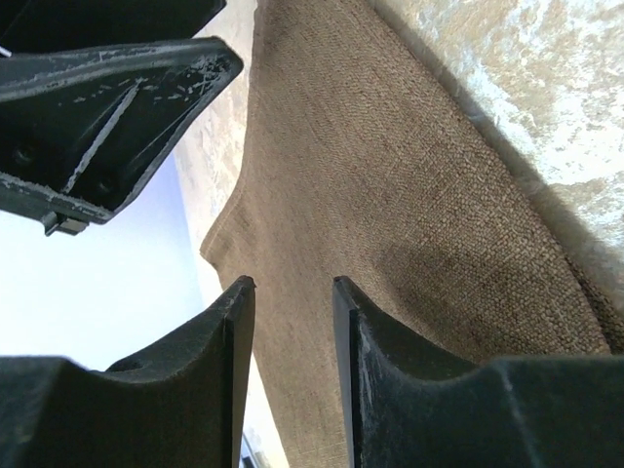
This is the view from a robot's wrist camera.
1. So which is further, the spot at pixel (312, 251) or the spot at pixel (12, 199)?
The more distant is the spot at pixel (312, 251).
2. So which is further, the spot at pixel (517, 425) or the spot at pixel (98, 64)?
The more distant is the spot at pixel (98, 64).
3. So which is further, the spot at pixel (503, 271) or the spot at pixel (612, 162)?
The more distant is the spot at pixel (503, 271).
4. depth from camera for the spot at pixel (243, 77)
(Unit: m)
The spot at pixel (243, 77) sits about 0.248m away.
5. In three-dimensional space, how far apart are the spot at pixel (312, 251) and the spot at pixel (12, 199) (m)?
That's roughly 0.127m.
